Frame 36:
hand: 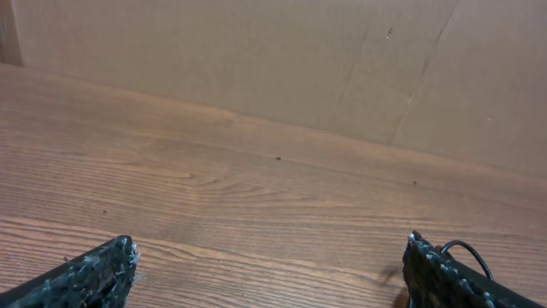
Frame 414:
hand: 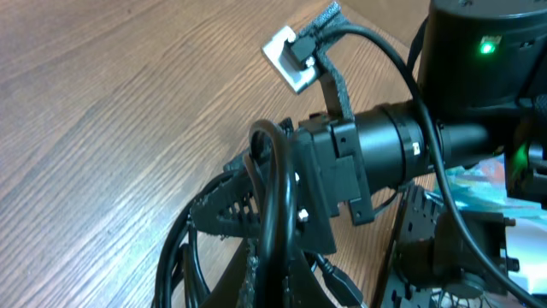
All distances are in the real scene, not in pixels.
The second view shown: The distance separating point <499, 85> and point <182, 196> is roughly 34.7 centimeters.
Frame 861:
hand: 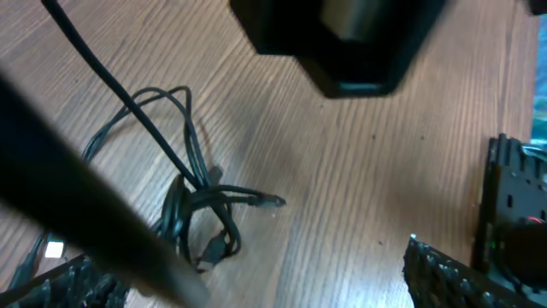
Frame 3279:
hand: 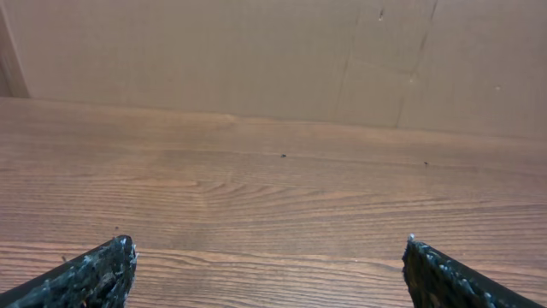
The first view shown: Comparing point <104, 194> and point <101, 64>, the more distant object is point <101, 64>.
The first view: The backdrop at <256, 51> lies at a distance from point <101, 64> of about 32.1 centimeters.
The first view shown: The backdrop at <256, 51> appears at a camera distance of 55.2 centimeters.
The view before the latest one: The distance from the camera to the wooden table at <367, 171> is 33.1 centimeters.
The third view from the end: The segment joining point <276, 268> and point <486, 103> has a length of 15.8 centimeters.
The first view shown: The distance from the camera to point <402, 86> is 58.7 centimeters.
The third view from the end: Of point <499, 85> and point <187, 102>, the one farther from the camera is point <187, 102>.
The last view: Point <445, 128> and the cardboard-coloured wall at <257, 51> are 46.4 centimeters apart.
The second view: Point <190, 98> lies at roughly 44.7 centimeters from the camera.
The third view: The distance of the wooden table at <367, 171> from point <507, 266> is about 16.2 centimeters.
